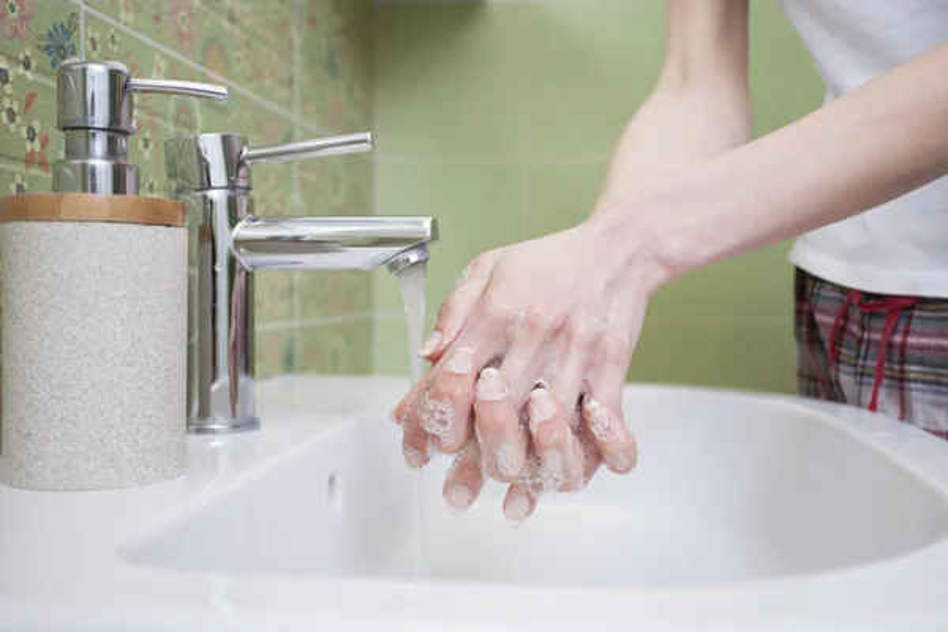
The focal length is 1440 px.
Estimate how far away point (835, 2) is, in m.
0.846
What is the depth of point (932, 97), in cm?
63.5
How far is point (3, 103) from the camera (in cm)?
65.9
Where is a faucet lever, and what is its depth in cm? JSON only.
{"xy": [239, 158], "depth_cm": 73.7}
